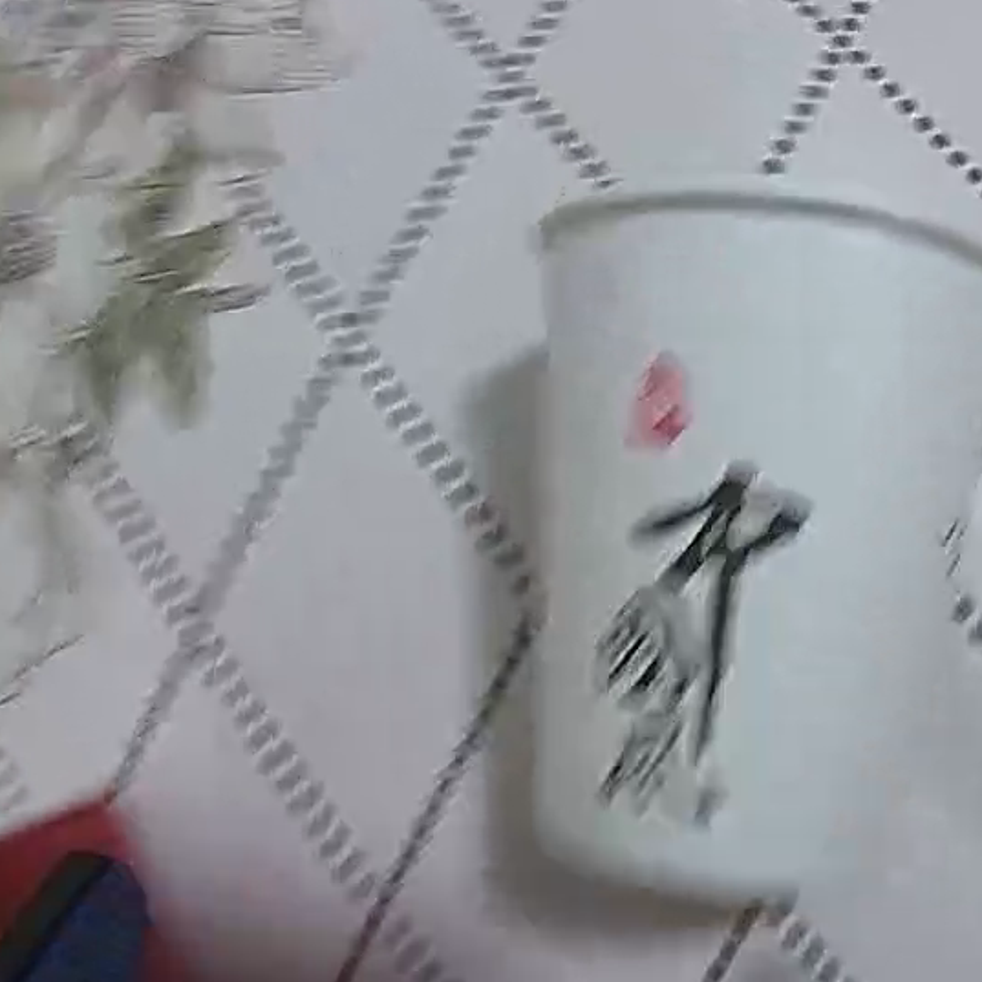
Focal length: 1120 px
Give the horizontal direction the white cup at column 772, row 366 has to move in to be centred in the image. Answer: left
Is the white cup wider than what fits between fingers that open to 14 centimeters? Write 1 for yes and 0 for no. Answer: 0
